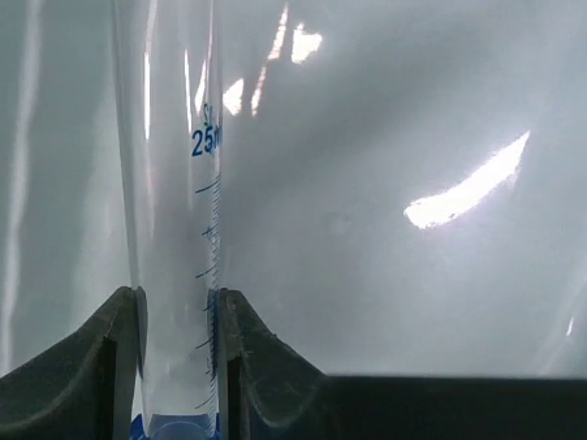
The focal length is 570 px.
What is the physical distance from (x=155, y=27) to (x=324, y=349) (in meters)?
0.120

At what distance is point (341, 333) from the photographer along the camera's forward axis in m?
0.195

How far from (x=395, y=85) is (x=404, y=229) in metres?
0.044

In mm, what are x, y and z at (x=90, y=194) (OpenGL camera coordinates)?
(-70, 9, -187)

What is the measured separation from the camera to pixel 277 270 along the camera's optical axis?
18.9 centimetres

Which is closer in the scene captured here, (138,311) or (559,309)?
(138,311)

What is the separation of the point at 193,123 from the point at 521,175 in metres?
0.098

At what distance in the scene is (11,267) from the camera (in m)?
0.201

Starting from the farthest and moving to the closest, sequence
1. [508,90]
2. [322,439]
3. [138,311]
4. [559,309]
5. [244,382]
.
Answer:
[559,309] → [508,90] → [138,311] → [244,382] → [322,439]

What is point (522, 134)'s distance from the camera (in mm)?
171

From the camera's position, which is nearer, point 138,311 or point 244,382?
point 244,382

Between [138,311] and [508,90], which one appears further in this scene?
[508,90]

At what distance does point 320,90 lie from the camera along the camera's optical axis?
0.557 feet

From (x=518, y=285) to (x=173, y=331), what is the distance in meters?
0.108

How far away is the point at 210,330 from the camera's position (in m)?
0.151

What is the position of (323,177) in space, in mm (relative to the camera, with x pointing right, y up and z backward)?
(8, 13, -178)

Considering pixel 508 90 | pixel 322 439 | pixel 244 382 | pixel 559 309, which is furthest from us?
pixel 559 309

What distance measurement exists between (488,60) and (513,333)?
8.6 centimetres

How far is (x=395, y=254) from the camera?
0.185 m

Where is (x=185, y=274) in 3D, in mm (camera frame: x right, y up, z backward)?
(-29, -14, -147)

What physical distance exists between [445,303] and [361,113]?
0.067m

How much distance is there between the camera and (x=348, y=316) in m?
0.193

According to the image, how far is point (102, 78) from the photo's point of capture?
0.570 feet
